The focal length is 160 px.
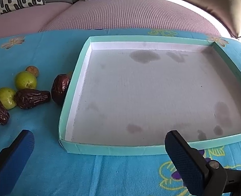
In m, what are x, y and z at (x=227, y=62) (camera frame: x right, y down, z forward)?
(0.226, -0.068, 0.262)

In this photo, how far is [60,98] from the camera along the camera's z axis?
0.198 metres

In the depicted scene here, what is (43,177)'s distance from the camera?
140 mm

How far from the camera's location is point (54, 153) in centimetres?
16.2

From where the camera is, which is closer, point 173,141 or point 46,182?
point 173,141

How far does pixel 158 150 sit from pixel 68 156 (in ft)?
0.325

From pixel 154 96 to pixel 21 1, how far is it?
0.931 meters

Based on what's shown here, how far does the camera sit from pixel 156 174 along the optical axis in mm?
151

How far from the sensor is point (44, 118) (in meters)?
0.196

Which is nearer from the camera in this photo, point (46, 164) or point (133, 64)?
point (46, 164)

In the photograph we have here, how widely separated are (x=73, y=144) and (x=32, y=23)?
605 mm

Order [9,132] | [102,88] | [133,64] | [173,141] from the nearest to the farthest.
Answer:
[173,141]
[9,132]
[102,88]
[133,64]

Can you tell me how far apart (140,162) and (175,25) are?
45.0 centimetres

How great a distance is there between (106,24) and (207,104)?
0.377m

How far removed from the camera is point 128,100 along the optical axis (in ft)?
0.722

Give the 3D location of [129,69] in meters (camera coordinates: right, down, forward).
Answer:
(0.017, -0.049, 0.267)

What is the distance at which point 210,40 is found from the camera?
1.195 ft

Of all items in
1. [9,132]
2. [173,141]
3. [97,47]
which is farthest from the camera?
[97,47]

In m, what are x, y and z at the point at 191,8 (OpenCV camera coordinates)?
(0.323, -0.369, 0.538)

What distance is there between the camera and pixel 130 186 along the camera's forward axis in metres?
0.142

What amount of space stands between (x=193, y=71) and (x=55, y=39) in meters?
0.335

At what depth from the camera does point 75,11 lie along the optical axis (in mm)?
525
